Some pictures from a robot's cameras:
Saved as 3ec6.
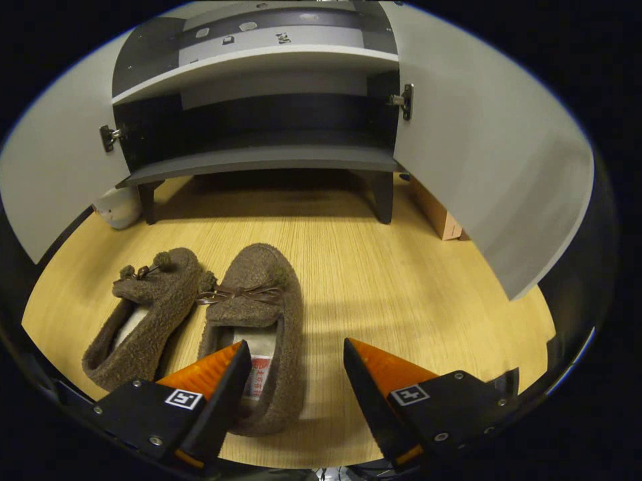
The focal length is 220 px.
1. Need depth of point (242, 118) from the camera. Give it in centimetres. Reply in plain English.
Roughly 46.5 cm.
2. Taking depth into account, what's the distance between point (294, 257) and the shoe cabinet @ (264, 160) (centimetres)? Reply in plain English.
Just about 16.0 cm.
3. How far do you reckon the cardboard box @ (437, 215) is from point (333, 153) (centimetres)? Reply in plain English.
My estimate is 22.4 cm.
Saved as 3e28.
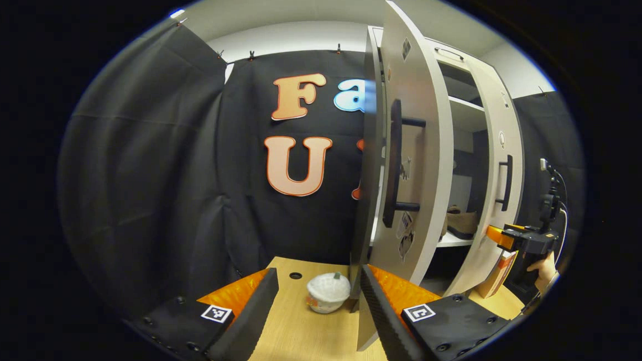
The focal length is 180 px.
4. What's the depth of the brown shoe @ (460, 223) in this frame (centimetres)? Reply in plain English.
It's 40.0 cm away.
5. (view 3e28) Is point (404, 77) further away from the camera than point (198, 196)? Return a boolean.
False
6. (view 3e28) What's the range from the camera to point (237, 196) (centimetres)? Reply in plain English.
The camera is 90.4 cm from point (237, 196).
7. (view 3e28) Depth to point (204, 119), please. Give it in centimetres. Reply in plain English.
It's about 77.0 cm away.
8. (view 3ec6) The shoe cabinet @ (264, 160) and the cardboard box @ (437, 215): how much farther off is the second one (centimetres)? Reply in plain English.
8.7 cm more distance.
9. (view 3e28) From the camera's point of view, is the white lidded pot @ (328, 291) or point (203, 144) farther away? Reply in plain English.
The more distant is point (203, 144).
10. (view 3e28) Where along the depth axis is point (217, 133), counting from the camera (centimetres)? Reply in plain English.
About 90.7 cm from the camera.
